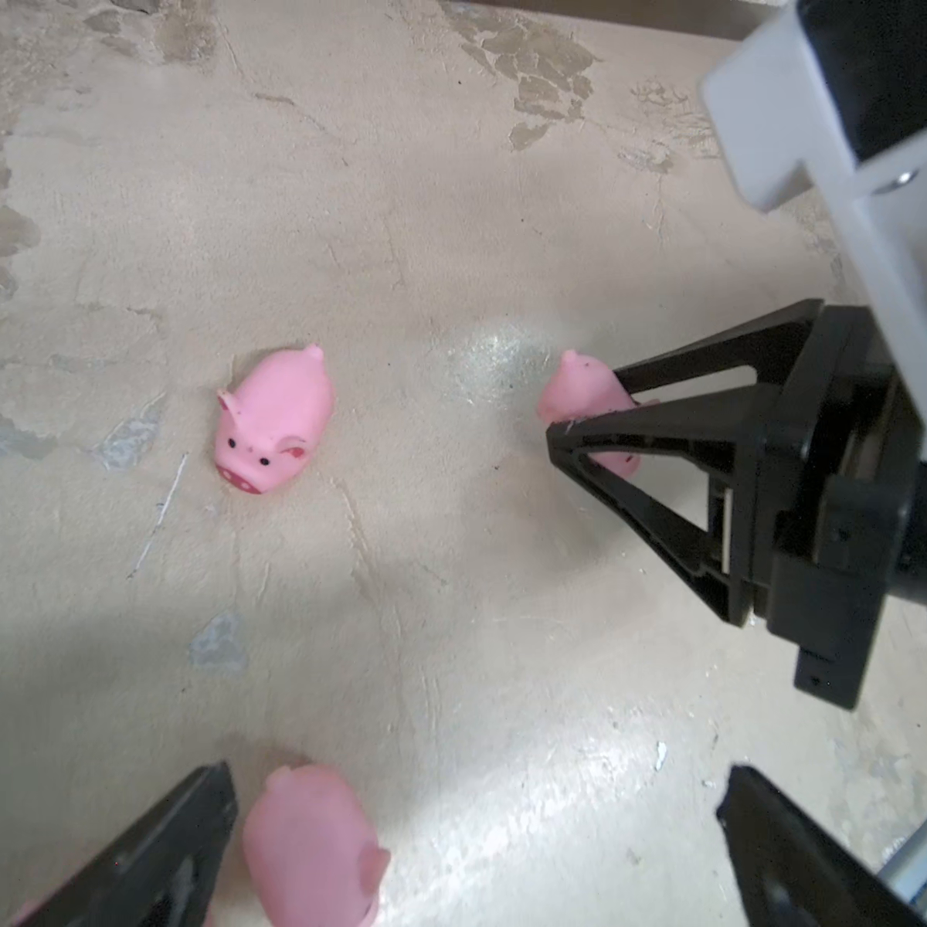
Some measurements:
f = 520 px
Q: Report fingertip-to-pink pig @ x=278, y=410 range. Report lengths in mm.
A: ~116 mm.
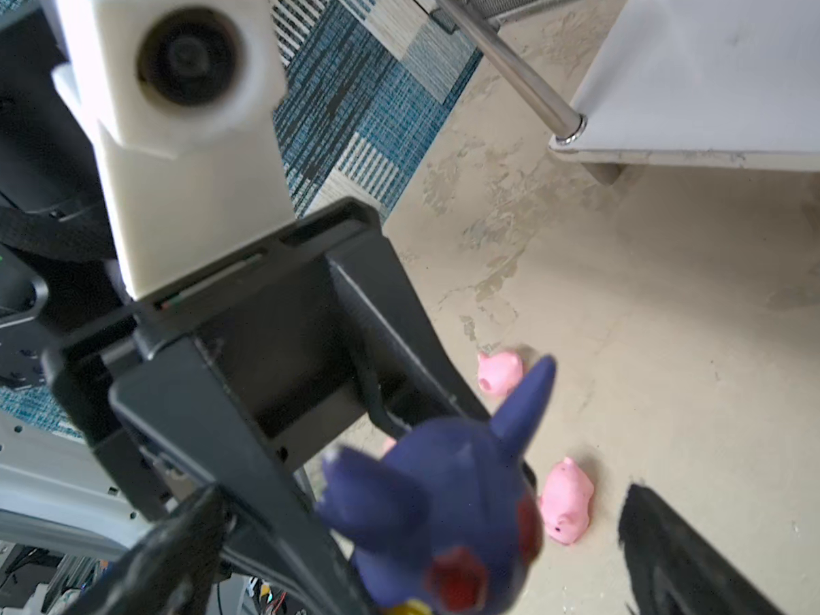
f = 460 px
Q: Report fingertip-to-blue-hooded yellow figurine @ x=437, y=513 range. Report lengths in mm.
A: ~20 mm.
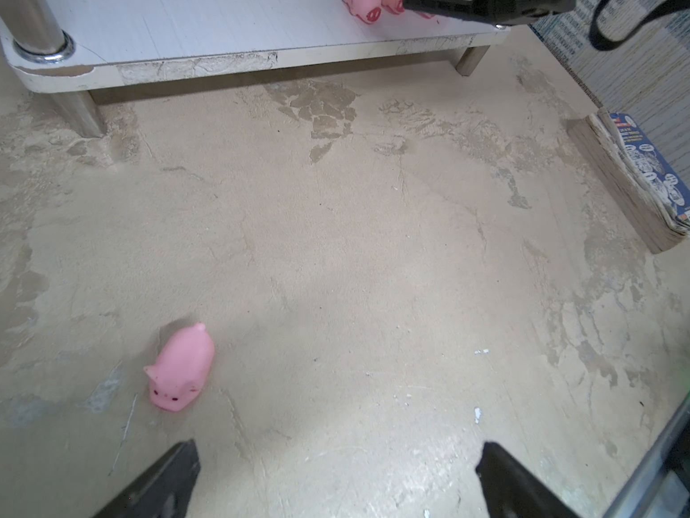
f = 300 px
Q: Report fingertip-to-chrome leg @ x=77, y=108 range. Report lengths in mm.
A: ~277 mm.
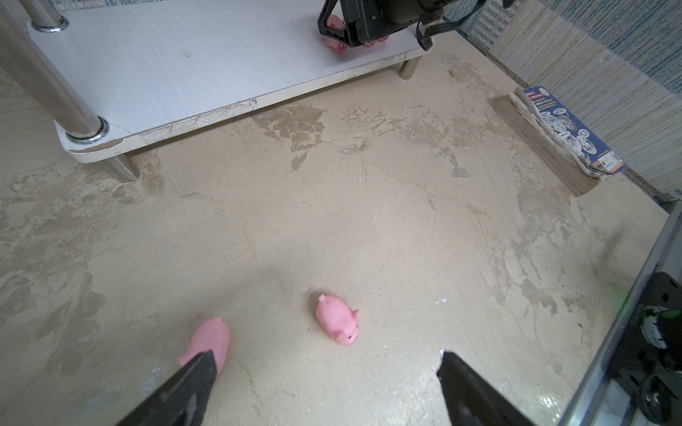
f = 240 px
Q: Report fingertip-to-pink pig @ x=337, y=318 range. Report lengths in mm.
A: ~132 mm.
